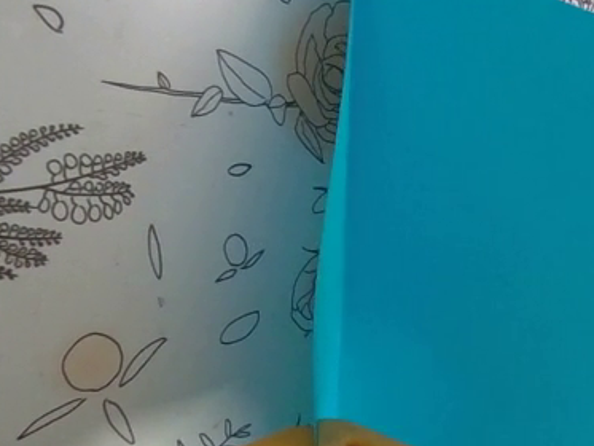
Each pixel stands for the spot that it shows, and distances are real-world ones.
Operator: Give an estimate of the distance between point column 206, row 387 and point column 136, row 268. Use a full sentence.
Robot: Going straight from point column 206, row 387 to point column 136, row 268 covers 26 millimetres.
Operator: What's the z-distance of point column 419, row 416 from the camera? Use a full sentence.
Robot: The distance from the camera to point column 419, row 416 is 120 millimetres.
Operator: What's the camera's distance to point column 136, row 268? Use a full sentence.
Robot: Along the camera's viewing axis, point column 136, row 268 is 95 millimetres out.
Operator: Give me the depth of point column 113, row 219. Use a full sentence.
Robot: The distance from the camera to point column 113, row 219 is 91 millimetres.
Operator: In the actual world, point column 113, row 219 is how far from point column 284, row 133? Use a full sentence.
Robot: The real-world distance between point column 113, row 219 and point column 284, row 133 is approximately 33 millimetres.
